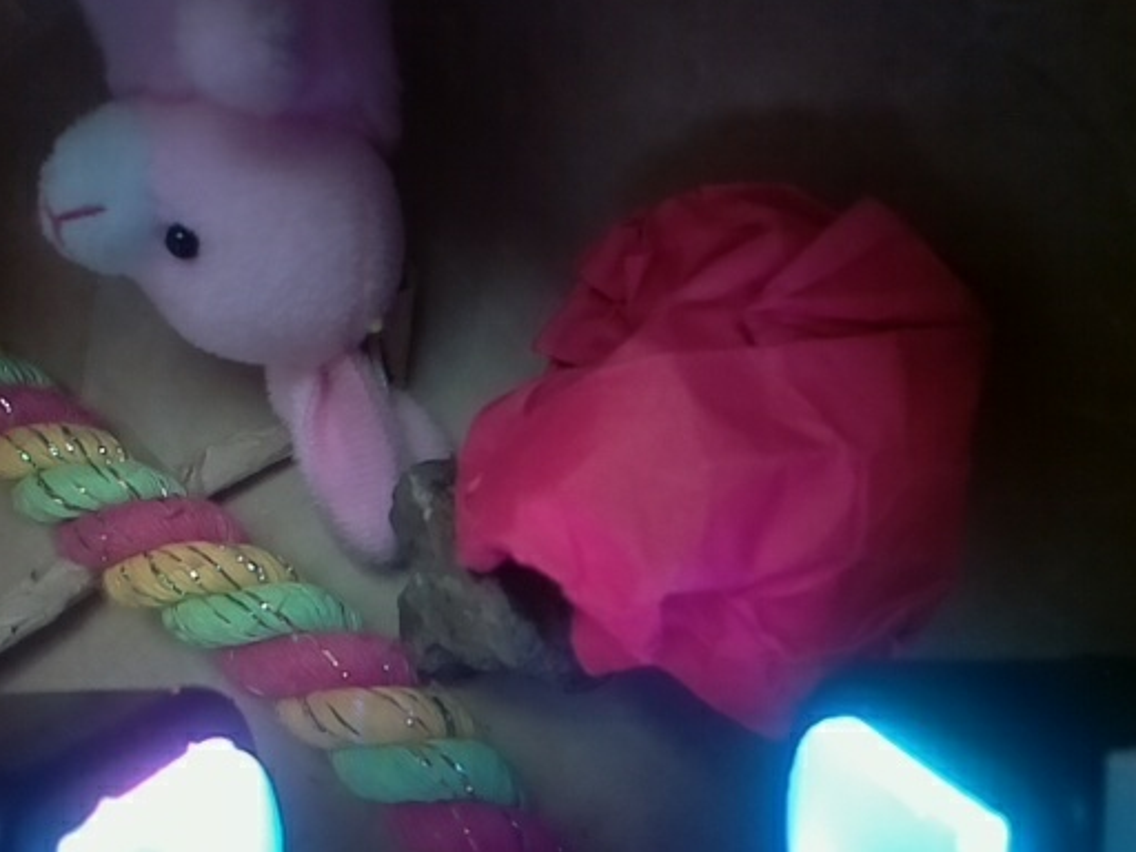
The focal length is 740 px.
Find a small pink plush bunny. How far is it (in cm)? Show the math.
Location: (227, 187)
Edges: (88, 266), (401, 227)
Size in the image = sqrt((401 - 88)^2 + (266 - 227)^2) = 315 px
Actual size: about 3.7 cm
Distance from the camera = focal length * actual size / size in the image = 740 * 3.7 / 315 = 8.7 cm
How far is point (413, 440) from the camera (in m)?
0.107
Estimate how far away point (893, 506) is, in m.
0.064
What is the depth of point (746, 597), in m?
0.066
